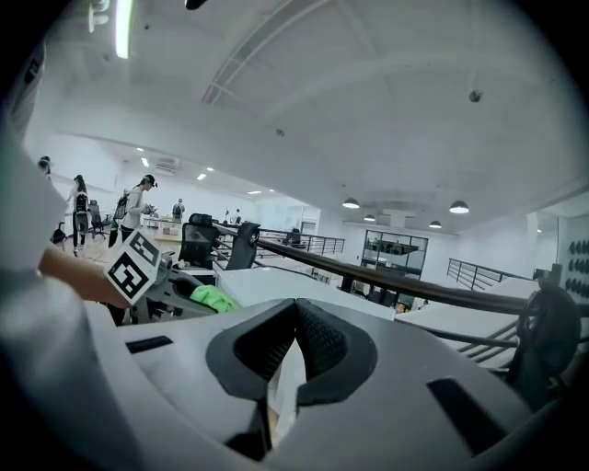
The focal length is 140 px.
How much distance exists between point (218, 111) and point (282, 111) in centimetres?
142.1

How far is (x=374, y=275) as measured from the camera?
25.02 inches

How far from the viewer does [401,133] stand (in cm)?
211.1

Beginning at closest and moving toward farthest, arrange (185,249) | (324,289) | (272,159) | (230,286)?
1. (230,286)
2. (324,289)
3. (185,249)
4. (272,159)

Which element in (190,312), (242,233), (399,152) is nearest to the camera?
(190,312)

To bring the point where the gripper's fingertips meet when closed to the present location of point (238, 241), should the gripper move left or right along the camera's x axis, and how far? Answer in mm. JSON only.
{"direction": "left", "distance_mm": 497}

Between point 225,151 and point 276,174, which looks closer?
point 225,151

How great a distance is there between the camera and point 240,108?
2388 mm

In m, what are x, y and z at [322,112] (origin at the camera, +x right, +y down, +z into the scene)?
(0.556, -2.440, 2.332)

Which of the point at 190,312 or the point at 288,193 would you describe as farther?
the point at 288,193

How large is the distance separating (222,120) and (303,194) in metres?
3.332

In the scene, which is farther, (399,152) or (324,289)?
(399,152)

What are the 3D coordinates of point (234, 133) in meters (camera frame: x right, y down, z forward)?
(-1.417, -2.245, 2.678)

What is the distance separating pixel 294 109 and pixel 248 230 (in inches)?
113.56

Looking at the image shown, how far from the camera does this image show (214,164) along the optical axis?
106.21 inches

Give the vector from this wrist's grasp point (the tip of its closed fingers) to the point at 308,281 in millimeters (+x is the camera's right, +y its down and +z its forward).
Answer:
(52, 123, 353)

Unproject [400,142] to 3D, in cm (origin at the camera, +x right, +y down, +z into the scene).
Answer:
(233.2, -197.2, 233.2)

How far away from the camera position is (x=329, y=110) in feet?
7.341

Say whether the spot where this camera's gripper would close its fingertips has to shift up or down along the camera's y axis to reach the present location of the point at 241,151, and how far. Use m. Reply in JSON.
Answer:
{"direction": "up", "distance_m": 1.975}

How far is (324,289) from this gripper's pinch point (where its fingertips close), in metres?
0.352

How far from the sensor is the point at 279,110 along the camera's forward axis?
2431 mm

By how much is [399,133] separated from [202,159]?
13.804 ft

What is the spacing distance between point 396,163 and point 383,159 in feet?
1.255

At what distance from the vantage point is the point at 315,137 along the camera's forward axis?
3.094 meters

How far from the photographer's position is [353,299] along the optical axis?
36.3cm

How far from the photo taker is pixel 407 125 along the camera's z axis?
185.2 cm

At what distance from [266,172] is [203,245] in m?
2.667
